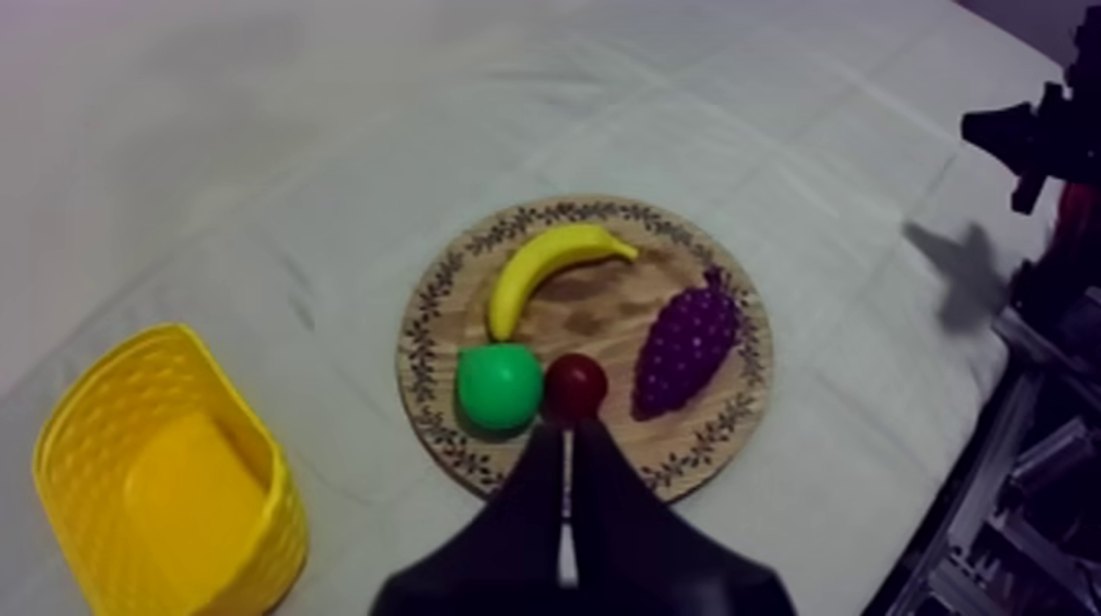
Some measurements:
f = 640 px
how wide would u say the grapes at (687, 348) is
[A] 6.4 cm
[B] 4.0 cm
A
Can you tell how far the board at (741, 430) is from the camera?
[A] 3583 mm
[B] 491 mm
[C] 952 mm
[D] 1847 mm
B
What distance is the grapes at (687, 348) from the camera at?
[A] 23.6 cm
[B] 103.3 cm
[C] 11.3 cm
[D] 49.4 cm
D
